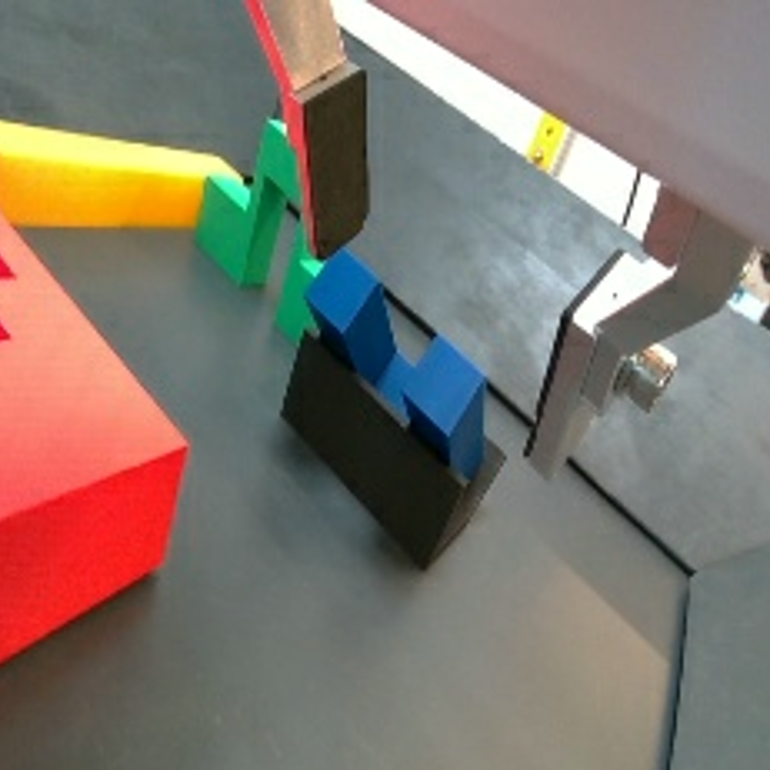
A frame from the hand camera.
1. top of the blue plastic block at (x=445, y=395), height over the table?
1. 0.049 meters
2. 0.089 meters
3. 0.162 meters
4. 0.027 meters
2.
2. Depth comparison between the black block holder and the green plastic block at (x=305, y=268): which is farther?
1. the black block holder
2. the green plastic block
2.
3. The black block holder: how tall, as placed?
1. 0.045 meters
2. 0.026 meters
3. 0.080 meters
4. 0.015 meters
1.
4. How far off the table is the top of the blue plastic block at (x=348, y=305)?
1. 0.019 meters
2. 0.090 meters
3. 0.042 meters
2.
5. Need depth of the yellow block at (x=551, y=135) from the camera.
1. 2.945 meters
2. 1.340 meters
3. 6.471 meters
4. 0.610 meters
4.
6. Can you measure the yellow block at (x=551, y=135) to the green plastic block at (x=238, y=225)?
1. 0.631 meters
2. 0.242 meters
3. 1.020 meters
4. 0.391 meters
4.
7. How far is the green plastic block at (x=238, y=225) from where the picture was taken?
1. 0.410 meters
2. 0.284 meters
1.
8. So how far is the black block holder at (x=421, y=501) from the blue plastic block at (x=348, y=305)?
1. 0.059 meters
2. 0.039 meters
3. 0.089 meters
3.
